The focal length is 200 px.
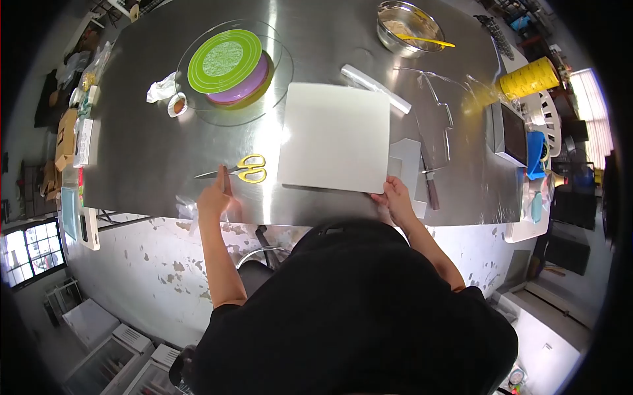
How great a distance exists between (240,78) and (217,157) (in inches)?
8.32

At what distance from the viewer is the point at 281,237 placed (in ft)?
4.346

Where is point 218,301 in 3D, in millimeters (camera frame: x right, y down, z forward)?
(-182, 200, 338)

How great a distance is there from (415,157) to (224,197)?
0.484 metres

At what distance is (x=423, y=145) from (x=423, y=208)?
0.175m

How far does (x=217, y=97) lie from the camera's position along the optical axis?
18.84 inches

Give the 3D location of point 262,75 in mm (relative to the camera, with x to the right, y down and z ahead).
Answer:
(-128, -335, 452)

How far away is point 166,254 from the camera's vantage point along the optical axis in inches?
56.87

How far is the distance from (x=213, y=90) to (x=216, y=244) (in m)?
0.343

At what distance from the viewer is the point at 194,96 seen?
480 millimetres

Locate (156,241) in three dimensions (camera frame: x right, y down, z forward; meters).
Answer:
(-1.396, 0.366, 1.417)

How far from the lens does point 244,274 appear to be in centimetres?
67.9

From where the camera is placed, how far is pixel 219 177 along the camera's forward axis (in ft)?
1.443

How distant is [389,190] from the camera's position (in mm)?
427

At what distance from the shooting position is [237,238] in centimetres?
135.7

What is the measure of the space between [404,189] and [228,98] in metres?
0.514

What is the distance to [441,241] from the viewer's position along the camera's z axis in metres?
1.407
